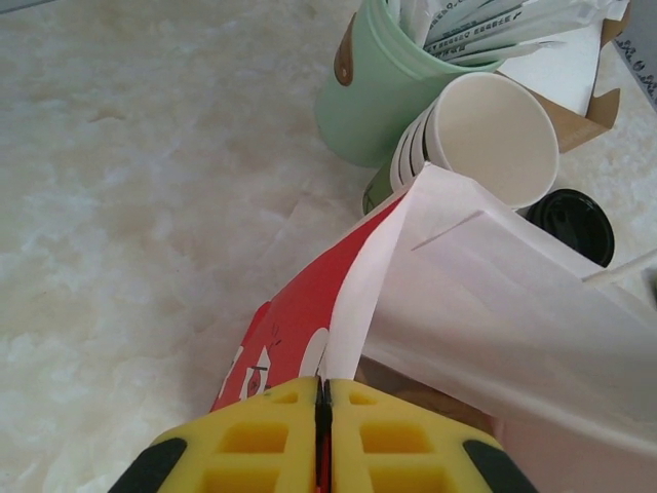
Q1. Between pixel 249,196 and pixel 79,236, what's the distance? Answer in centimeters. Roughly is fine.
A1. 14 centimeters

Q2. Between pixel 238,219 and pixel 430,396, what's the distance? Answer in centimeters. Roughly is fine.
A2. 22 centimeters

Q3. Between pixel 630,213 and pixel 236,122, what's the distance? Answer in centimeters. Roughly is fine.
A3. 46 centimeters

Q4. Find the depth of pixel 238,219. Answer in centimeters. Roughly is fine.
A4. 35 centimeters

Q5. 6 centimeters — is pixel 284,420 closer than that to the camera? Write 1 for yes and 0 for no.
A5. 0

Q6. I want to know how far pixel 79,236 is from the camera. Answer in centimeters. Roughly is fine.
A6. 32 centimeters

